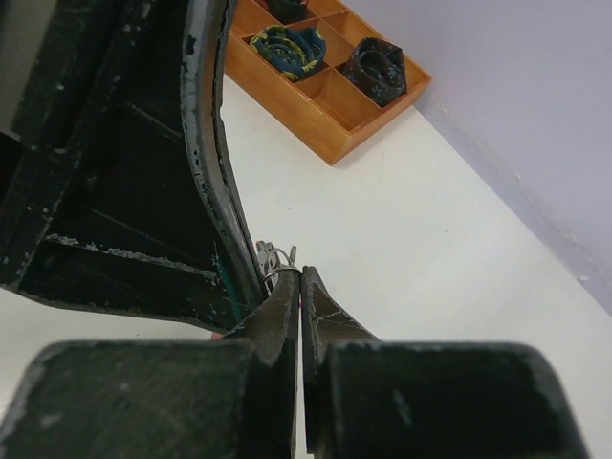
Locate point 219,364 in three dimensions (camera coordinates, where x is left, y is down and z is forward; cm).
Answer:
(0.8, 1.2, 3.3)

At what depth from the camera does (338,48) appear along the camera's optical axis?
52.0 cm

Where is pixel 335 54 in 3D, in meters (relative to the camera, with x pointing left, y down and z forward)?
(-0.041, -0.244, 0.517)

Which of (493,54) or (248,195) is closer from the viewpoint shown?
(248,195)

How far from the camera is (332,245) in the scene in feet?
1.211

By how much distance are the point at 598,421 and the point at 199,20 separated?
1.651 ft

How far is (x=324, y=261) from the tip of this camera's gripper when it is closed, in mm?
207

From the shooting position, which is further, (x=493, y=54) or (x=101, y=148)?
(x=493, y=54)

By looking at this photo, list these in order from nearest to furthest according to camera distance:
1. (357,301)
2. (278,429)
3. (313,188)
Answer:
(278,429) < (357,301) < (313,188)

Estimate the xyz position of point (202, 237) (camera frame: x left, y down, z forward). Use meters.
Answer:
(0.030, 0.002, 0.109)

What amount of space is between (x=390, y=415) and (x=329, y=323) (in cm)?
5.8

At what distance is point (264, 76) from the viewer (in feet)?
1.371

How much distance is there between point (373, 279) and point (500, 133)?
327mm

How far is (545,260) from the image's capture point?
502mm

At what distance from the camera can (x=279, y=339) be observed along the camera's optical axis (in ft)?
0.253

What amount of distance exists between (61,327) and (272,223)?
185 mm

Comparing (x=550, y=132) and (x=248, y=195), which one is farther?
(x=550, y=132)

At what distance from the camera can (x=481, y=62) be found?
512mm

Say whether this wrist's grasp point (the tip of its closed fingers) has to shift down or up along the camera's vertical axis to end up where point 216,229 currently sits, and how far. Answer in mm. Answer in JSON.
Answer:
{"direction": "up", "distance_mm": 17}

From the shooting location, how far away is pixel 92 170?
0.297ft

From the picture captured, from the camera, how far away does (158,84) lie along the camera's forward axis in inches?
3.12

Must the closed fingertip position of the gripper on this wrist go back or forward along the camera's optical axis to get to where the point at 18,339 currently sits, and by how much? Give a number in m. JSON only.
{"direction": "forward", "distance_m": 0.079}

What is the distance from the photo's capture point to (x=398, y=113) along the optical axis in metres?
0.538

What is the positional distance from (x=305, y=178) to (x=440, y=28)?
329mm

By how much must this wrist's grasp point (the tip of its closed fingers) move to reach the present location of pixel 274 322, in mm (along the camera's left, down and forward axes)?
(6, 5, -61)

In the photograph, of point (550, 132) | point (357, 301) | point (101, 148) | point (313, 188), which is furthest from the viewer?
point (550, 132)

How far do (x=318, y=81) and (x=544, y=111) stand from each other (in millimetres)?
296
